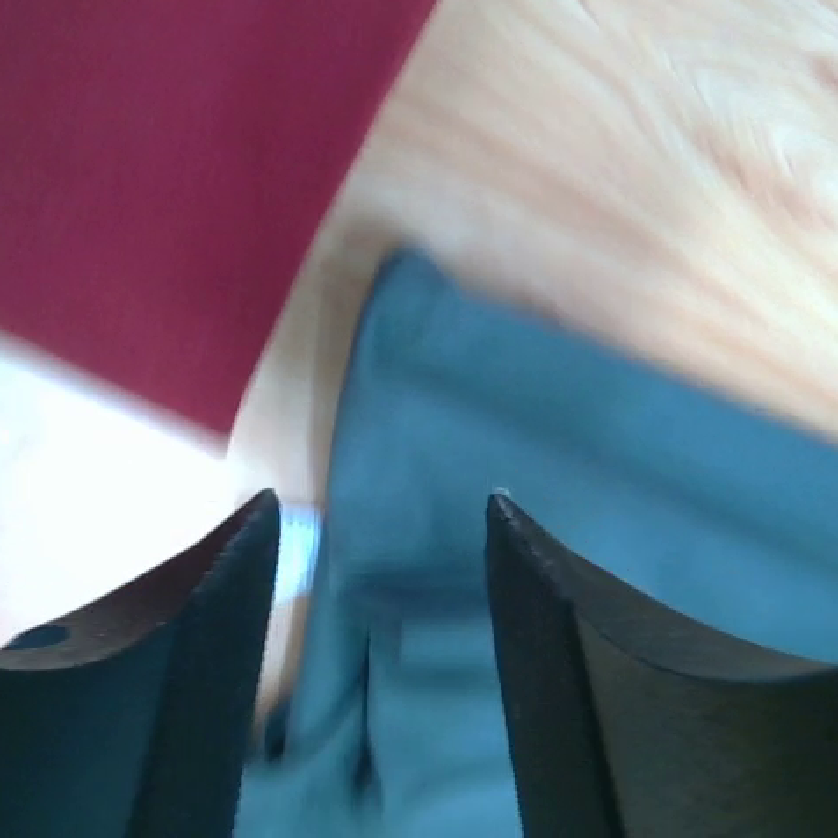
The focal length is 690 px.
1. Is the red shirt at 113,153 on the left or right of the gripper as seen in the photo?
Left
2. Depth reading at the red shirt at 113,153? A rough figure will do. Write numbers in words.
Six inches
